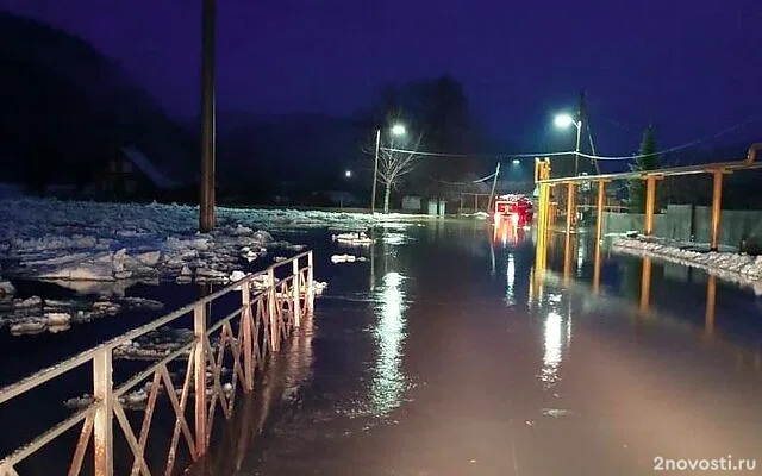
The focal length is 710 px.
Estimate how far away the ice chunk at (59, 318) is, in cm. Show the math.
Endpoints: (46, 317), (71, 317)
Physical span ~ 37.7 cm
Span in pixels = 71 - 46 = 25 px
Depth = focal length * physical span / span in pixels = 710 * 37.7 / 25 = 1070.7 cm
